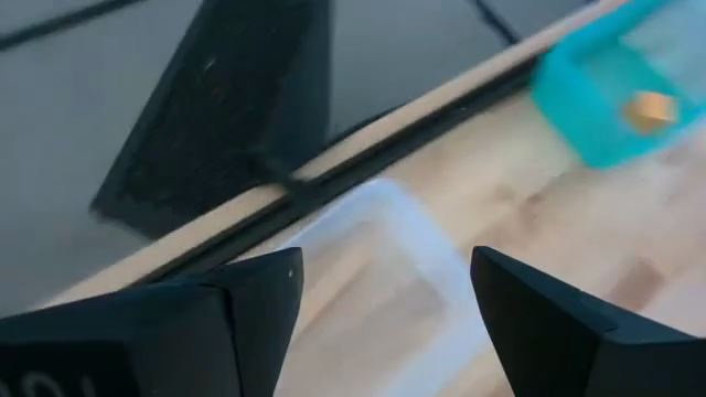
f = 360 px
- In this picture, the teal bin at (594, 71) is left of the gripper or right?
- Right.
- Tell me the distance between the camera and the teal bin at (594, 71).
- 39.2 cm.
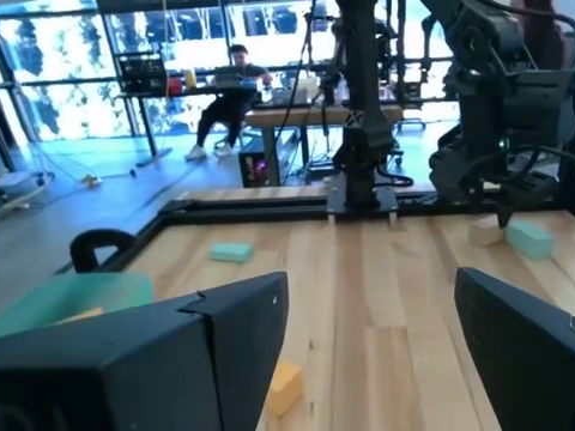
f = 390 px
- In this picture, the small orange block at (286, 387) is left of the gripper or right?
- Left.
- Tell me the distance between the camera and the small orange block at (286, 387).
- 32.9 cm.
